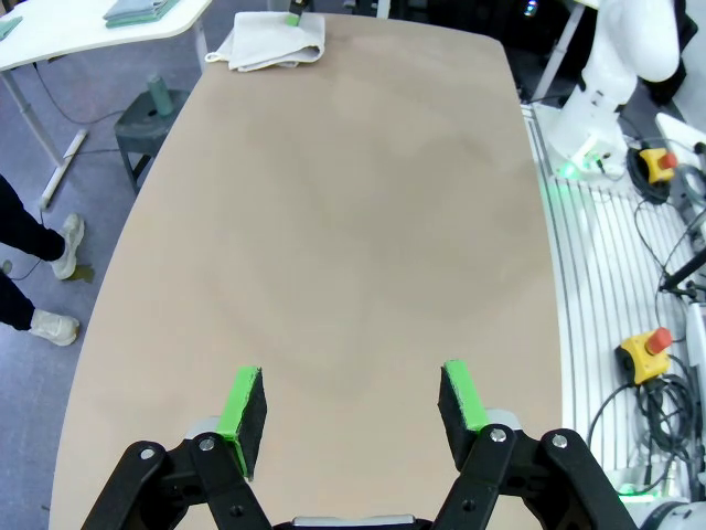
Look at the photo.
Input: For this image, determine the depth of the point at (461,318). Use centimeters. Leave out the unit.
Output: 46.6
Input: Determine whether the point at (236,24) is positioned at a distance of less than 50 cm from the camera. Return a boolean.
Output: False
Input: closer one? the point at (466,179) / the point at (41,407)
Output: point at (466,179)
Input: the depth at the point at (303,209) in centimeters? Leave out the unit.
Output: 52.6
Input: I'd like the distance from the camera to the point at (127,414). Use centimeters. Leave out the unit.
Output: 39.4
